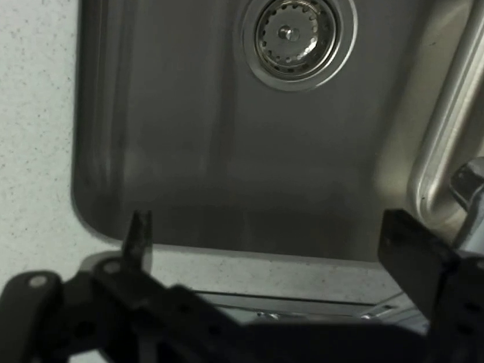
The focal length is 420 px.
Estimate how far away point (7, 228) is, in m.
0.31
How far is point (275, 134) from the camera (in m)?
0.46
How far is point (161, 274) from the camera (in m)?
0.34
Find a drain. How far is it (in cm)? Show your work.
Pixel: (297, 25)
Opposite edges: (255, 35), (336, 35)
Span in the image = 336 − 255 = 81 px
Physical span ≈ 8.3 cm
Distance from the camera = focal length × physical span / span in the image = 420 × 8.3 / 81 = 43.0 cm
